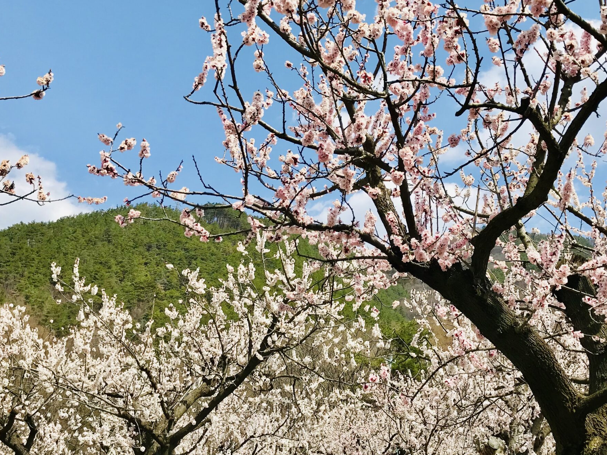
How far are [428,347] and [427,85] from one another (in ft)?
45.5

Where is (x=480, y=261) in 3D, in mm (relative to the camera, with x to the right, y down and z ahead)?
(1558, 296, 4056)

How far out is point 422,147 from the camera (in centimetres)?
423

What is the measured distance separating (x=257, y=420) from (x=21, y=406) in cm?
799

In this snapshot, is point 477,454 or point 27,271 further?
point 27,271

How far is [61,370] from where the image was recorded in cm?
1147

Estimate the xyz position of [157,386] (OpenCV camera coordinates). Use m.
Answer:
(-2.49, 2.75, 8.58)

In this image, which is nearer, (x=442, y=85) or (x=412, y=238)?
(x=442, y=85)

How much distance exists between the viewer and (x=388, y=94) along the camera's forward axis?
3.48m

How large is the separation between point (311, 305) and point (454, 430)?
7848mm

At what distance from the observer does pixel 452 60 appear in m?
3.67

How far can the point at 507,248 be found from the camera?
252 inches

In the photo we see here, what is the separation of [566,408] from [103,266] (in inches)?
2183

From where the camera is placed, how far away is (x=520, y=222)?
569 centimetres

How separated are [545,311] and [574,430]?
3.42 metres

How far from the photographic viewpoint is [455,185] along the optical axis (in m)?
5.60

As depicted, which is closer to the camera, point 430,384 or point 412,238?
point 412,238

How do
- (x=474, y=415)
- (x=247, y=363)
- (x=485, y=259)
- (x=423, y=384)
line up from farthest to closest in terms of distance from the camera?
(x=247, y=363) → (x=474, y=415) → (x=423, y=384) → (x=485, y=259)

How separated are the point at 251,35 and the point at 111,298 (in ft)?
40.0

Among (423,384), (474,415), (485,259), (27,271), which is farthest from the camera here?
(27,271)

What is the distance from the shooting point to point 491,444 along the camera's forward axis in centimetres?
1060

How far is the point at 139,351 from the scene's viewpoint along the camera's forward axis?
12.9 m

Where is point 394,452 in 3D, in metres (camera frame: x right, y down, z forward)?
(2.90, 7.13, 14.88)
